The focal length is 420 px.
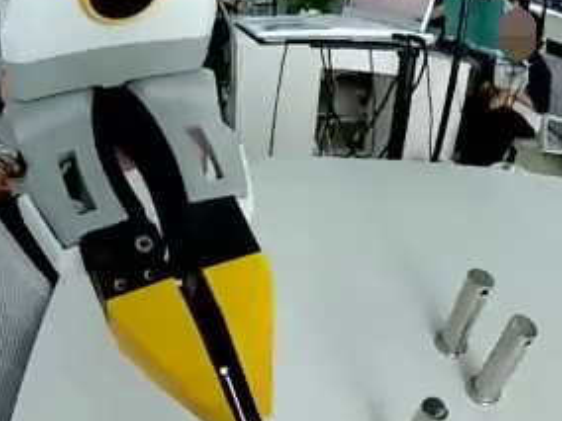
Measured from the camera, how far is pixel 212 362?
0.111m

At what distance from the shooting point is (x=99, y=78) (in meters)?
0.134

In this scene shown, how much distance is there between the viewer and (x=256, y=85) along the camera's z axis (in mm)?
2051

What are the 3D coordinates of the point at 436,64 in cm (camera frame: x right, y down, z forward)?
(76.9, -74.2, 189.6)

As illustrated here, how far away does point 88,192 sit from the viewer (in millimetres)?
119

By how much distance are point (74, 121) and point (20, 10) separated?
4.5 centimetres

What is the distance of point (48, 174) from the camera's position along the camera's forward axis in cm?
11.7

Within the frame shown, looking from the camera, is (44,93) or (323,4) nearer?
(44,93)

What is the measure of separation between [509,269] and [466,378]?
16.7 cm

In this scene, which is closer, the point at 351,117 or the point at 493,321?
the point at 493,321

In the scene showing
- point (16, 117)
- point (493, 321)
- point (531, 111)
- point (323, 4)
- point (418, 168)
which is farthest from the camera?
point (323, 4)

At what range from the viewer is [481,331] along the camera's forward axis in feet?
0.964

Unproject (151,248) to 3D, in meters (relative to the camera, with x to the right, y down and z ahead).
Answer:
(-0.037, 0.010, 0.115)

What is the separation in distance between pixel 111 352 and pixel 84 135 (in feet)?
0.579

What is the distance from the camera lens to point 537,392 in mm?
241

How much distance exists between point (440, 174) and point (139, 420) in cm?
48.9

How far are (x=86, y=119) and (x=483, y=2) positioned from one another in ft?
6.130

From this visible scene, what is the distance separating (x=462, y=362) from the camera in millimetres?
265

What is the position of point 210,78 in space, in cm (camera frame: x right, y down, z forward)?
(-2.7, -5.3, 16.0)

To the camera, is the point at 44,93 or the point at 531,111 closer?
the point at 44,93

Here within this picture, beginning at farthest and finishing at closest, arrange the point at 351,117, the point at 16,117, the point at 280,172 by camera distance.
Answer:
the point at 351,117
the point at 280,172
the point at 16,117

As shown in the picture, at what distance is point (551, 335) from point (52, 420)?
382 mm

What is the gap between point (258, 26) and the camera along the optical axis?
0.596 metres
